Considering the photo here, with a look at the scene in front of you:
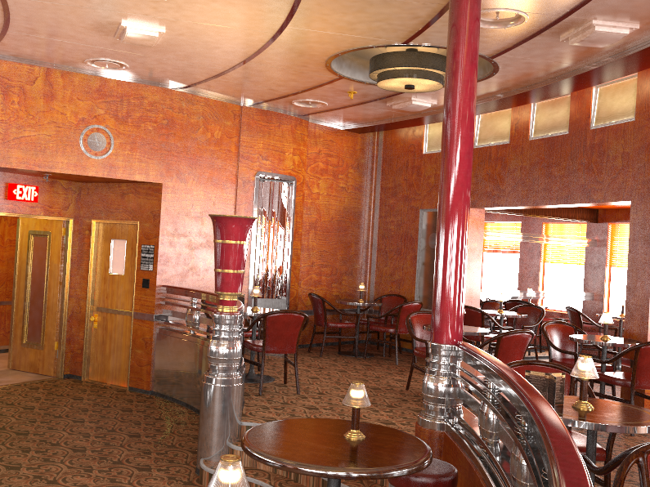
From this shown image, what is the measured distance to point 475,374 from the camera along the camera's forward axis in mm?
4221

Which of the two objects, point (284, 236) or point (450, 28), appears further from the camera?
point (284, 236)

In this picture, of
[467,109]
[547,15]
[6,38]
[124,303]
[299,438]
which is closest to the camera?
[299,438]

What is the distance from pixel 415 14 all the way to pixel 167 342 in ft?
15.3

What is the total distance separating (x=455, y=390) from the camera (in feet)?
15.1

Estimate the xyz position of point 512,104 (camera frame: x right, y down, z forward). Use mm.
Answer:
(2112, -1566, 8247)

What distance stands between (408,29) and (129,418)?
454 centimetres

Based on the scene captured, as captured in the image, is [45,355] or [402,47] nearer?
[402,47]

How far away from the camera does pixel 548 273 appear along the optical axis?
10606 millimetres

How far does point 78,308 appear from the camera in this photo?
8961 millimetres

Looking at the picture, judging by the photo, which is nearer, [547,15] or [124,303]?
[547,15]

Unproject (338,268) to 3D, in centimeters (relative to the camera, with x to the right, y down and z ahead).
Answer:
(19, 36, 1064)

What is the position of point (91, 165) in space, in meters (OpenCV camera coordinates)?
(-2.57, -0.86, 7.88)

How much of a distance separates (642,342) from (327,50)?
3.94 metres

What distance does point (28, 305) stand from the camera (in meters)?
9.20

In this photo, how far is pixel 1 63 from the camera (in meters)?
7.35

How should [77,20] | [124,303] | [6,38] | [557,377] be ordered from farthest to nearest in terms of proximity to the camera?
[124,303], [6,38], [77,20], [557,377]

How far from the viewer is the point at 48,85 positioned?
761cm

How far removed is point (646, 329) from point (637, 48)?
8.50 feet

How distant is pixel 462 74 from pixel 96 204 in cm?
566

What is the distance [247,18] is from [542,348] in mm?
6956

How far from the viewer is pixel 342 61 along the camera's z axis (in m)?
7.40

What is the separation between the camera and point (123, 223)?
8661mm
